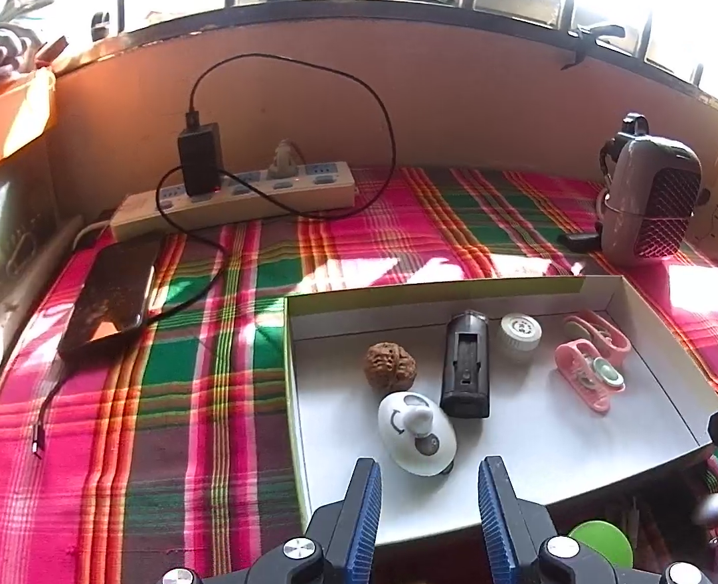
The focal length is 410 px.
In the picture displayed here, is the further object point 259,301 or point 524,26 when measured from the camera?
point 524,26

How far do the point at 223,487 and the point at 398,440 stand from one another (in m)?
0.090

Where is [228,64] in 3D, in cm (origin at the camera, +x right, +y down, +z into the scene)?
(-16.2, -27.3, 41.6)

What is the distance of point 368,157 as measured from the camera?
0.509m

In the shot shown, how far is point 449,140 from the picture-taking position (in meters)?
0.507

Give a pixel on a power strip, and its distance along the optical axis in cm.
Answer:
(242, 196), 38.5 cm

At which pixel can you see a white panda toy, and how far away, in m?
(418, 426), 0.176 m

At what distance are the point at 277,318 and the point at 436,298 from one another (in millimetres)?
105

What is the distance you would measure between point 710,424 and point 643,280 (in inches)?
9.55

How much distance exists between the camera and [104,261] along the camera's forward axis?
1.089ft

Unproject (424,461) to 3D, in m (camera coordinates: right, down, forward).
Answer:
(0.028, 0.075, 0.170)

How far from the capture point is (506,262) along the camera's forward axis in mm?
328

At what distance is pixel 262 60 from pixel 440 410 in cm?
43.5

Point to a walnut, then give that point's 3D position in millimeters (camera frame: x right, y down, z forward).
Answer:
[390,366], at (16, 38, 206)

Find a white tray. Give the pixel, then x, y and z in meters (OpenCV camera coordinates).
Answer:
(661, 339), at (0.202, 0.025, 0.221)

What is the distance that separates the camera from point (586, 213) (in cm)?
44.3

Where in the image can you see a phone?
[109,299]

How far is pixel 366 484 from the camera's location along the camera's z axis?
0.319ft

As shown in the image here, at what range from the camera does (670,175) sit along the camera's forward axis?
0.279m

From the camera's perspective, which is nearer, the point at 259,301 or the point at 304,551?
the point at 304,551

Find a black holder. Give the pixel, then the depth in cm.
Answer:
[466, 366], 20.9 cm

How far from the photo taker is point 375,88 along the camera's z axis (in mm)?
458

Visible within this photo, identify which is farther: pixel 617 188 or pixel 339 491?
pixel 617 188
